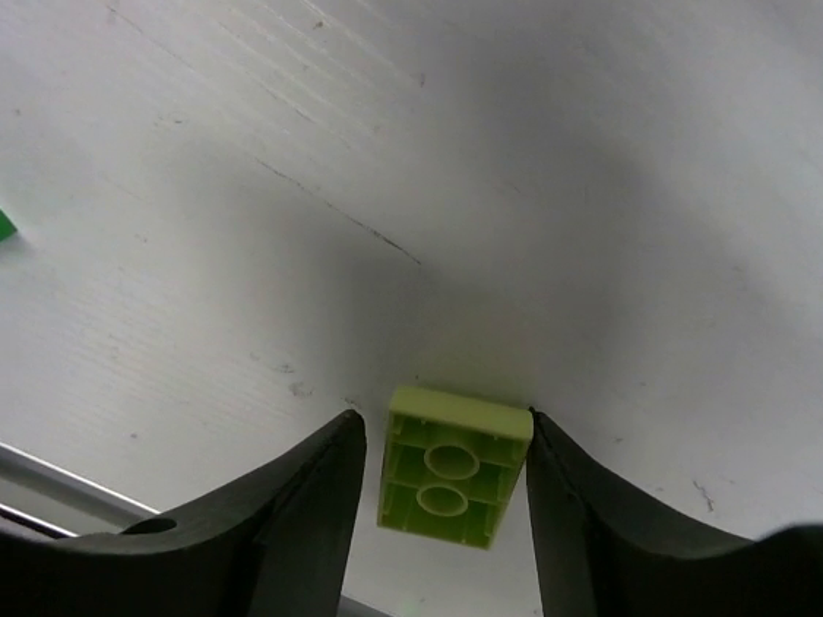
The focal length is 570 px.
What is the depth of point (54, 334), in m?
0.156
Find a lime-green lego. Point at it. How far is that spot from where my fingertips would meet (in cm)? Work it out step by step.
Where the fingertips would meet: at (444, 423), depth: about 14.9 cm
Lime-green lego: at (456, 449), depth: about 13.7 cm
Forward = object depth - fingertip depth = 13.7 - 14.9 = -1.2 cm
Right of the fingertips: about 0.4 cm
Down from the fingertips: about 0.5 cm
Total distance = sqrt(forward^2 + right^2 + down^2) = sqrt((-1.2)^2 + 0.4^2 + 0.5^2) = 1.4 cm
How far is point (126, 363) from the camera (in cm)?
16.1
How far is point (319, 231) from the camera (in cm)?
12.3
